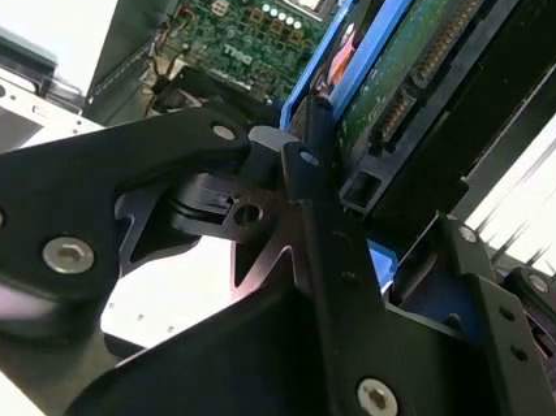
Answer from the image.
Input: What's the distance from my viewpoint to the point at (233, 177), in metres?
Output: About 0.108 m from the camera.
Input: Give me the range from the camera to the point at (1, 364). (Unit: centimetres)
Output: Depth: 6.7 cm.
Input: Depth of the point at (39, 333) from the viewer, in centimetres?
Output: It's roughly 7.0 cm from the lens.
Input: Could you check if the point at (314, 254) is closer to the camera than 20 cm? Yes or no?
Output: yes
